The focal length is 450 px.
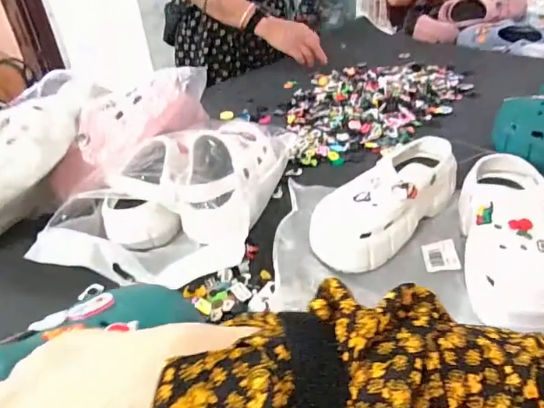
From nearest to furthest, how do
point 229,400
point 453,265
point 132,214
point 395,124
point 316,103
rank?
point 229,400
point 453,265
point 132,214
point 395,124
point 316,103

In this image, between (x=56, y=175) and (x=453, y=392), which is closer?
(x=453, y=392)

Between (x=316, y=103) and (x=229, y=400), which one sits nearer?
(x=229, y=400)

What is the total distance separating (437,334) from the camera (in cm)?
20.8

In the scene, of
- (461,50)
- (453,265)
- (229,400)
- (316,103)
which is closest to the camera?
(229,400)

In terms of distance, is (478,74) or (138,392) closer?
(138,392)

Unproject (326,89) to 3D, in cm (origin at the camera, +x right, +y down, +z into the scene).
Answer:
(13.8, -29.3, 115.4)

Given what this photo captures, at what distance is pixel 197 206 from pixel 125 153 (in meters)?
0.178

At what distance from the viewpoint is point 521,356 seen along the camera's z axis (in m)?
0.195

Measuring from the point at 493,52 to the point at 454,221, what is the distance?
1053 millimetres

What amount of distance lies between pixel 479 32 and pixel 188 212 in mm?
1282

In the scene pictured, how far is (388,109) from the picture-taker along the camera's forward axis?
0.968 metres

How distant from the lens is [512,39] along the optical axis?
1.420 m

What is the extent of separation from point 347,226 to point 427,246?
0.419ft

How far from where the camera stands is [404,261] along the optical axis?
594 millimetres

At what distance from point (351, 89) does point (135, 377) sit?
101.0cm

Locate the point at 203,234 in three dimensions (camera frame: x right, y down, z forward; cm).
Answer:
(-9.5, 4.2, 62.3)

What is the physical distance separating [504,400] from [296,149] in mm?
695

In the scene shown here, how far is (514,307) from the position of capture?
46.9 centimetres

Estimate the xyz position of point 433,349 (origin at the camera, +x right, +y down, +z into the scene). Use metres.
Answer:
(0.070, 0.063, 0.195)

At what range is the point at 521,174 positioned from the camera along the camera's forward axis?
59.4 centimetres

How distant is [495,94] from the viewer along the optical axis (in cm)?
153.3

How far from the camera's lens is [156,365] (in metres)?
0.175
